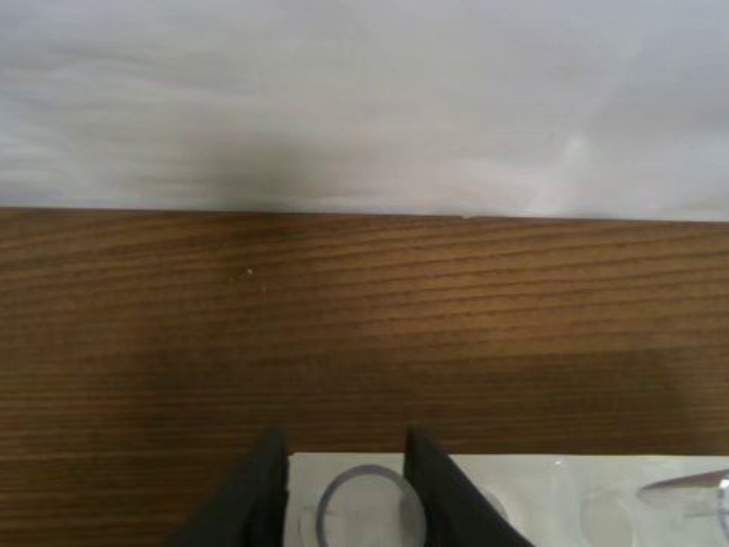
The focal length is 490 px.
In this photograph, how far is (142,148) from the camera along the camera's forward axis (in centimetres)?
22.4

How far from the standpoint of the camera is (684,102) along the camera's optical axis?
0.215 metres

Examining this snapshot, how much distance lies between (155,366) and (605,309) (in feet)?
0.716

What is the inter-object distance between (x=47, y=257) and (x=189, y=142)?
0.096 metres

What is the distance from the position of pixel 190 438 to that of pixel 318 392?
0.185 feet

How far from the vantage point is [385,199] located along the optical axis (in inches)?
10.20

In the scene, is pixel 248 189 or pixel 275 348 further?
pixel 248 189

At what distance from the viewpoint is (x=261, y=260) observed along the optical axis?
0.810 ft

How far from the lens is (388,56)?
0.620 feet

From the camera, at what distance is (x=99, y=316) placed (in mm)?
225

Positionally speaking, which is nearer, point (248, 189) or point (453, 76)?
point (453, 76)

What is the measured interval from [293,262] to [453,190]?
89 mm

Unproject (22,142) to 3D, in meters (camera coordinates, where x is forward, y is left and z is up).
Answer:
(0.218, 0.158, 0.061)

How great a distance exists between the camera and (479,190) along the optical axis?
10.03 inches

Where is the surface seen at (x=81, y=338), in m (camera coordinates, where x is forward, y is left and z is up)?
(0.219, 0.130, -0.030)

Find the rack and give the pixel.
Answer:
(564, 486)

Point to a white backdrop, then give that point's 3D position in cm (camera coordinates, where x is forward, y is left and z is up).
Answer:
(351, 91), at (20.1, 0.5, 7.4)

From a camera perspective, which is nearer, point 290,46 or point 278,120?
point 290,46

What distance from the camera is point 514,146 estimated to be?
23.0 centimetres
